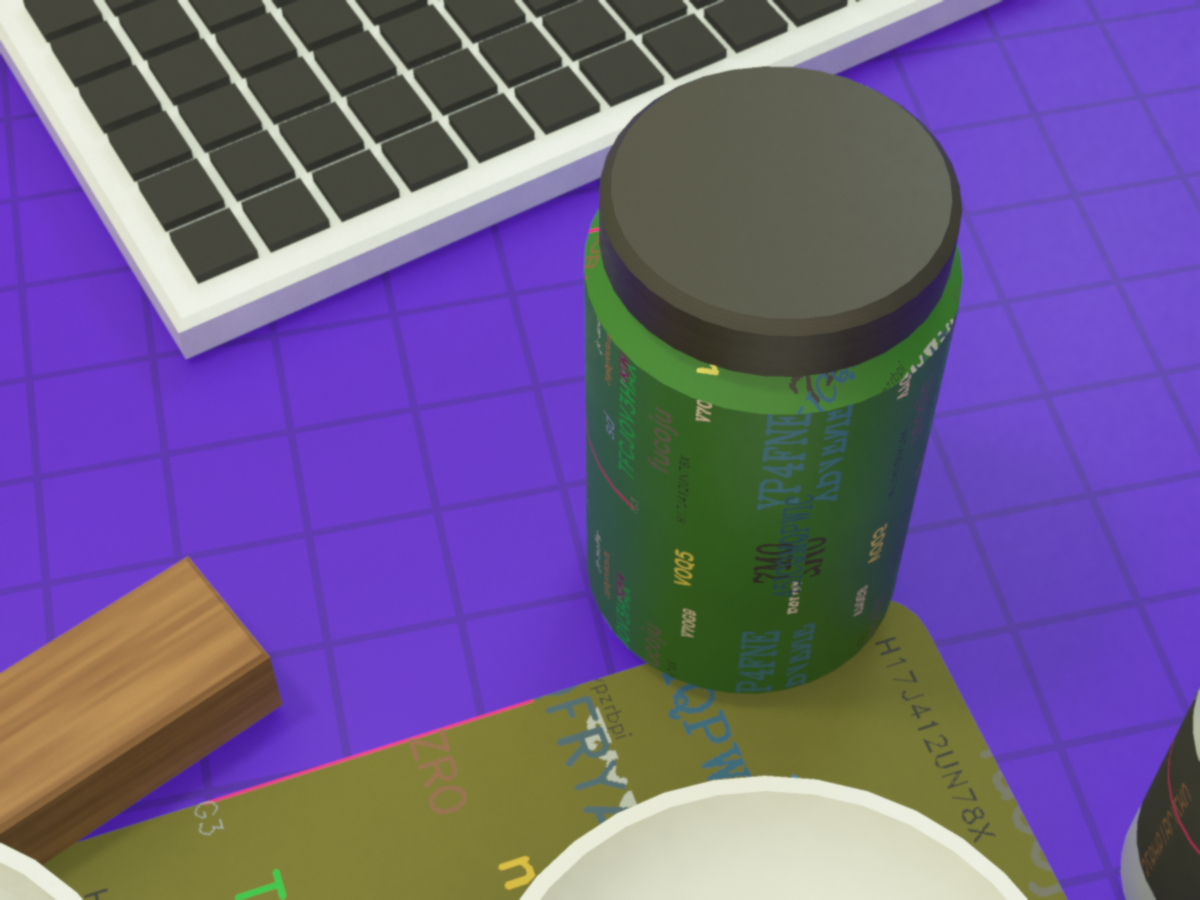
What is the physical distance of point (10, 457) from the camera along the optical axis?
1.532ft

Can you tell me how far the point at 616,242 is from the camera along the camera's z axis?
34.1 centimetres

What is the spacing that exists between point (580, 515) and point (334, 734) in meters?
0.076

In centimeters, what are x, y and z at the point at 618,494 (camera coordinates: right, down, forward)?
(0.4, 0.9, 38.8)

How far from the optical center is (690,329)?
0.336 metres

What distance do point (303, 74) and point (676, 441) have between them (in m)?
0.204

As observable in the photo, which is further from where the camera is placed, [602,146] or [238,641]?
[602,146]

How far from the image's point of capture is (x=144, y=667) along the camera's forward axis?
0.408 metres

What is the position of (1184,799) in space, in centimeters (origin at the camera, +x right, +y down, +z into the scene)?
(10.5, 6.3, 36.4)

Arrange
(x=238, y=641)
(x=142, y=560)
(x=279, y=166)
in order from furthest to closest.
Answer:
(x=279, y=166), (x=142, y=560), (x=238, y=641)

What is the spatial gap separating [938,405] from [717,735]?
0.103 meters

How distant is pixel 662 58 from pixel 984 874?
24.1cm

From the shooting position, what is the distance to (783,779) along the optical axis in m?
0.375

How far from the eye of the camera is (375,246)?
48.8 centimetres

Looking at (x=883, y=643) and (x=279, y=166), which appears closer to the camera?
(x=883, y=643)

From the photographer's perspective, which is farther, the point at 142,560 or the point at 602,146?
the point at 602,146

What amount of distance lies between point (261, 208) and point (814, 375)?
194 mm

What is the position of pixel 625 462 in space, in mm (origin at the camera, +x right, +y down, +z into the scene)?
(5, 2, 376)

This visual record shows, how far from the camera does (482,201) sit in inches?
19.56

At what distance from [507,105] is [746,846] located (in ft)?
0.695

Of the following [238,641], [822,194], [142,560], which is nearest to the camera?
[822,194]

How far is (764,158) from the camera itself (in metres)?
0.350

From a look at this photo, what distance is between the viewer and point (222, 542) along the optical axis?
0.453m
